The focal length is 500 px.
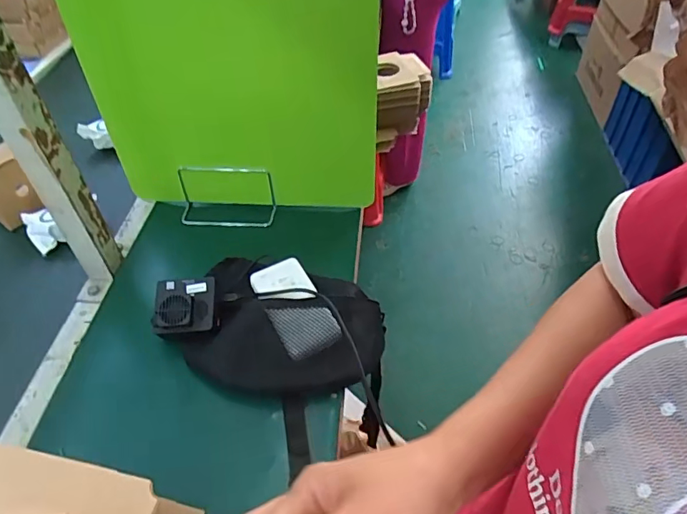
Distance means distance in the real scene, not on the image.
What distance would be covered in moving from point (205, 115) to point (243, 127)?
0.056 m

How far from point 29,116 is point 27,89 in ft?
0.094

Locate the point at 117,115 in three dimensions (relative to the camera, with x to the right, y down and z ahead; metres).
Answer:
(-0.307, -0.193, 0.675)

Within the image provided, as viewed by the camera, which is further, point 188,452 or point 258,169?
point 258,169

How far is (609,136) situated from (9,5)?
2.148m

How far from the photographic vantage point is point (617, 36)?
2054 millimetres

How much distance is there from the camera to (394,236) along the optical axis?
1.816 metres

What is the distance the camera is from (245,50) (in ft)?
1.665

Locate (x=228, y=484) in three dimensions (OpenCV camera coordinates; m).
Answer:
(-0.123, 0.244, 0.531)

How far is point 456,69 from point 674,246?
2386 millimetres

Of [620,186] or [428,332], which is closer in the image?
[428,332]

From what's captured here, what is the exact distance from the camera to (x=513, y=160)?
6.904ft

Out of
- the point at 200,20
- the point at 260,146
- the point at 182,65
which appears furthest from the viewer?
the point at 260,146

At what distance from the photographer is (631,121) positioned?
1.954 m

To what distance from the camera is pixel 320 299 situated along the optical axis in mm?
620

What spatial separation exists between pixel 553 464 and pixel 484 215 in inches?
67.14

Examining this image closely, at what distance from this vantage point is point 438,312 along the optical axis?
152.8 centimetres

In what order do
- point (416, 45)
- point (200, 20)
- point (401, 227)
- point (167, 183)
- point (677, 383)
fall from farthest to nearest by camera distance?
point (401, 227) > point (416, 45) > point (167, 183) > point (200, 20) > point (677, 383)

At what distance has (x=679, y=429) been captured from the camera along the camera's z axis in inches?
7.41

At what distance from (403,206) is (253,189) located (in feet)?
3.883

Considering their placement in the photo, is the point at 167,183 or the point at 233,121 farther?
the point at 167,183

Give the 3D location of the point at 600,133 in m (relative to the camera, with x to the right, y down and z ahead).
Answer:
(1.118, -0.539, 2.156)

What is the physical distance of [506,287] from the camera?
1616 mm
